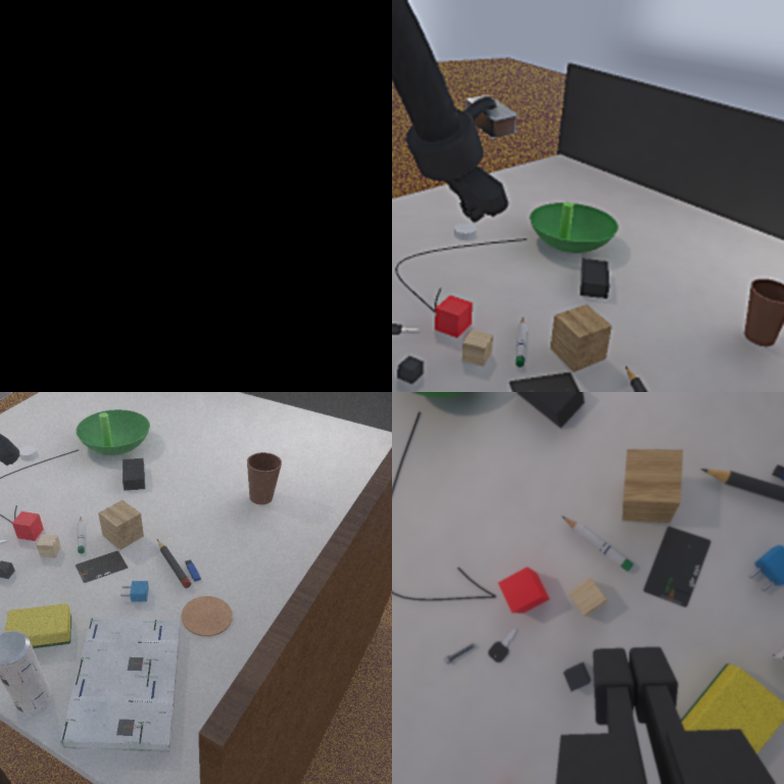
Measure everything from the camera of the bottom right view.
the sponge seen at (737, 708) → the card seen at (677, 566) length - 159 millimetres.
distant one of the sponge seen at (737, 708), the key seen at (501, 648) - The key.
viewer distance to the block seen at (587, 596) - 308 millimetres.
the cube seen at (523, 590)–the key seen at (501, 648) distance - 85 millimetres.
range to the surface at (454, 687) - 343 millimetres.
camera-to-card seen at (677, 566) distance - 331 millimetres.
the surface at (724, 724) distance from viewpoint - 278 millimetres.
